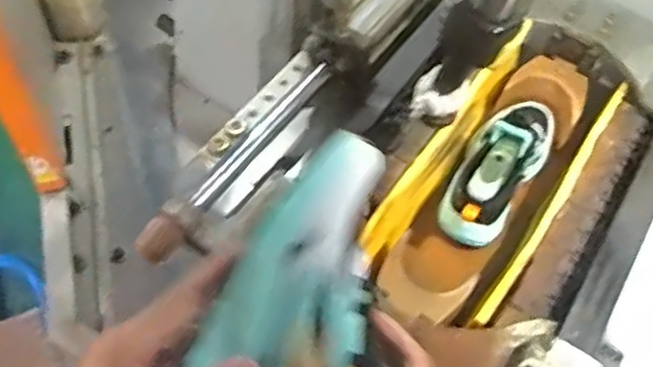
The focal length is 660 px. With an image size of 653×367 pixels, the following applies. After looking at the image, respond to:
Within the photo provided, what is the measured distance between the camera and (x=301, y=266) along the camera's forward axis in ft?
1.163

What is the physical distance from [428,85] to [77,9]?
734 millimetres

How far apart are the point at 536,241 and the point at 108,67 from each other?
0.772 meters

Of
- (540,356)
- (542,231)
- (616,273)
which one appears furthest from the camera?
(542,231)

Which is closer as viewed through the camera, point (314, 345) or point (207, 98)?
point (314, 345)

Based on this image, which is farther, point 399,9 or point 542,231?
point 399,9

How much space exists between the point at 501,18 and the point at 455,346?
28.7 cm

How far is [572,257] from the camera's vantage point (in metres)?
0.680

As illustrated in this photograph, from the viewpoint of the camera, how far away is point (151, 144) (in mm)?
1041

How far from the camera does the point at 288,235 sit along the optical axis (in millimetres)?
353

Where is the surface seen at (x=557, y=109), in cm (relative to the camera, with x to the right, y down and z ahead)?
(29.1, -9.3, 82.8)

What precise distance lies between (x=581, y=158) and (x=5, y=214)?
5.111ft

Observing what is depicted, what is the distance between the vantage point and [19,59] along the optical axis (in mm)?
1101

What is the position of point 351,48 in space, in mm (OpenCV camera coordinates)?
(27, -146, 716)

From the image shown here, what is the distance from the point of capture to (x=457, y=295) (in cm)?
66.3

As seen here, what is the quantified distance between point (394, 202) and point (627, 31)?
0.397 meters

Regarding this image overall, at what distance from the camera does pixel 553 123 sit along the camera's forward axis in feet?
2.764

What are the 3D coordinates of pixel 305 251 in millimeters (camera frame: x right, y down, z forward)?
(-11, 36, 354)

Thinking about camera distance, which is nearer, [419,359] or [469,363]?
[419,359]

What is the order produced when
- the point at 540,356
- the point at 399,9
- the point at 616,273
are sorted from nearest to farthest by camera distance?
the point at 540,356
the point at 616,273
the point at 399,9

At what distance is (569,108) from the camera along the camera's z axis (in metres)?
0.819

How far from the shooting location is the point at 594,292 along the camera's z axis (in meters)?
0.613

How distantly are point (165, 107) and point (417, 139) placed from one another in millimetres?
499
